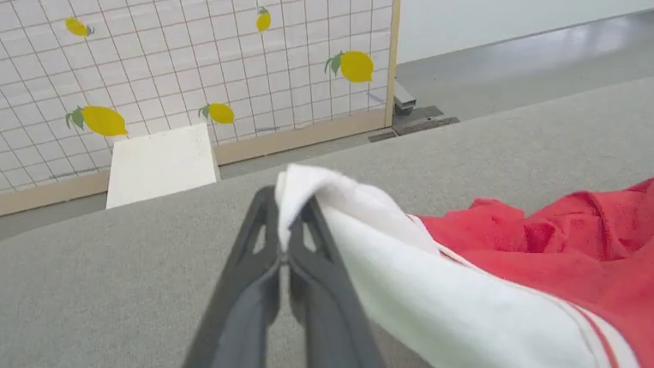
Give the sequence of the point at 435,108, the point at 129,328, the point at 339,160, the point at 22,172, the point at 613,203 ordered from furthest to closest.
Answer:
the point at 435,108 > the point at 22,172 > the point at 339,160 > the point at 613,203 > the point at 129,328

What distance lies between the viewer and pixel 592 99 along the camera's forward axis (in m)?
0.596

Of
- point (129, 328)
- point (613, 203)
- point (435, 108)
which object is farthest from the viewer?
point (435, 108)

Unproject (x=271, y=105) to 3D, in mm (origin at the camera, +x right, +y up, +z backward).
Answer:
(-135, 194, -1006)

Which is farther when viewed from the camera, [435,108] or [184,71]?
[435,108]

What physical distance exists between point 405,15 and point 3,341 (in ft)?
3.764

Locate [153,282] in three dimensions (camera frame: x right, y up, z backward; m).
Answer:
(-0.165, -0.094, -0.384)

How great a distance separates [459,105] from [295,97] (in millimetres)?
502

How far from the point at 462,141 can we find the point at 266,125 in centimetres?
60.4

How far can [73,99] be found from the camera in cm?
82.5

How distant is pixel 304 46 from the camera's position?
93.3 cm

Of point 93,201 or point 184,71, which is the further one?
point 93,201

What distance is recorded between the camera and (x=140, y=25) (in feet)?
2.545

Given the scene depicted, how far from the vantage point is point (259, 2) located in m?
0.830

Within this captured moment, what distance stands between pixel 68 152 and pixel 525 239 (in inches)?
37.22

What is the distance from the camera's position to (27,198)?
0.947 meters

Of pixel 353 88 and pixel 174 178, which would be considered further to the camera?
pixel 353 88

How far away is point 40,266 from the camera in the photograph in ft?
1.345

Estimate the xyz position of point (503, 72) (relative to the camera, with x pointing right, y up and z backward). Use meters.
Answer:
(0.535, 0.345, -1.342)

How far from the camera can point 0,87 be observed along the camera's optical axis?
75.5 centimetres

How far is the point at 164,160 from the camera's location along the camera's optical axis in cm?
87.9

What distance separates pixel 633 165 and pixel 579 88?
2.963ft

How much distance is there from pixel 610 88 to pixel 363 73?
1.740ft
